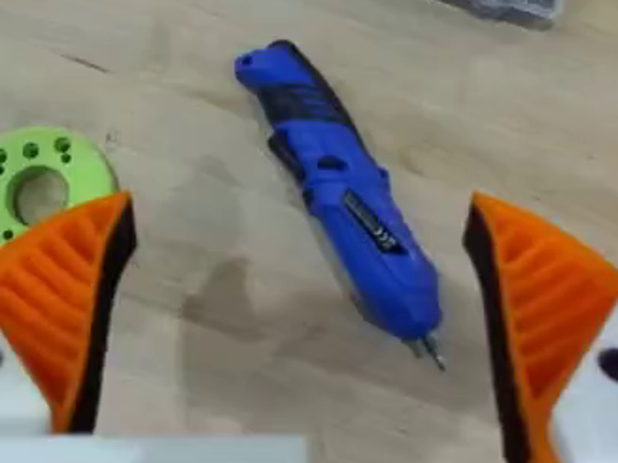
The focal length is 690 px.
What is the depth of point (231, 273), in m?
0.436
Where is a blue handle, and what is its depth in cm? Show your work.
Position in the image: (316, 142)
Edges: (311, 210), (383, 168)
Span in pixels = √((383 − 311)² + (210 − 168)²) = 83 px
Actual span ≈ 4.8 cm
Depth = focal length × actual span / span in pixels = 690 × 4.8 / 83 = 39.9 cm
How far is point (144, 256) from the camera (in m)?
0.434
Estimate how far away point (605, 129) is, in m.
0.478
